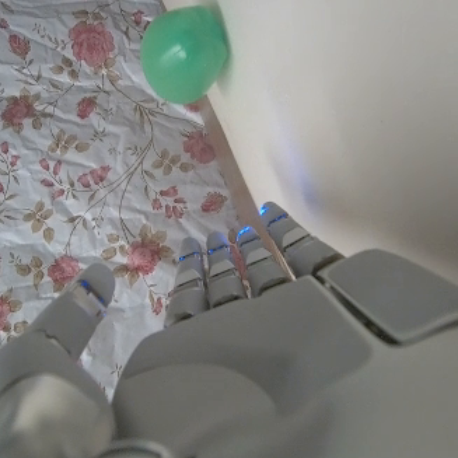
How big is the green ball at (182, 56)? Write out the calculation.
Real span ≈ 7.0 cm
Edge pixels: (142, 63), (226, 49)
Apparent span = √((226 - 142)² + (63 - 49)²) = 85 px
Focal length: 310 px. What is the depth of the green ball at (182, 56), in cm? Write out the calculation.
Distance from the camera = focal length × real span / apparent span = 310 × 7.0 / 85 = 25.5 cm
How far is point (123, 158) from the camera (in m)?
0.541
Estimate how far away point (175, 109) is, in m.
0.578
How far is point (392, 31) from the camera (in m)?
0.103
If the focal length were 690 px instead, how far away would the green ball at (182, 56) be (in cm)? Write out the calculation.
Distance from the camera = focal length × real span / apparent span = 690 × 7.0 / 85 = 56.8 cm
